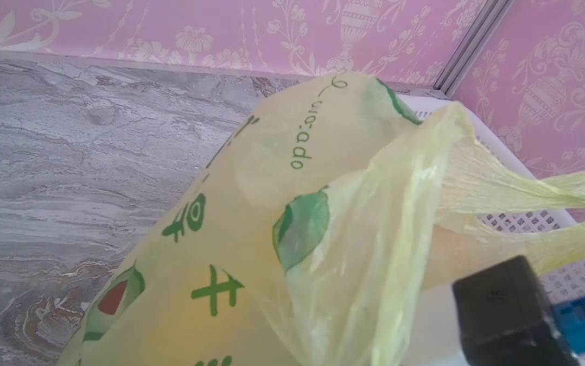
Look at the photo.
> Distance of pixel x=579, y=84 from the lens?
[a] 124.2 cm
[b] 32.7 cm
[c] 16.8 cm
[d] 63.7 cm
[d] 63.7 cm
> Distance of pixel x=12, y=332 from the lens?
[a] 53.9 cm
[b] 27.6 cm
[b] 27.6 cm
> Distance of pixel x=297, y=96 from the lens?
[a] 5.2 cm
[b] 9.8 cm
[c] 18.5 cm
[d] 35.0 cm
[c] 18.5 cm
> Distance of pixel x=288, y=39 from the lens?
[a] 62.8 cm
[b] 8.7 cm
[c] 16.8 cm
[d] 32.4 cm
[a] 62.8 cm
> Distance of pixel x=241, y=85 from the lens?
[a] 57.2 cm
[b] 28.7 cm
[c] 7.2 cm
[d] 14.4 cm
[a] 57.2 cm
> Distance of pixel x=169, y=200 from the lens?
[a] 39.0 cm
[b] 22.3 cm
[a] 39.0 cm
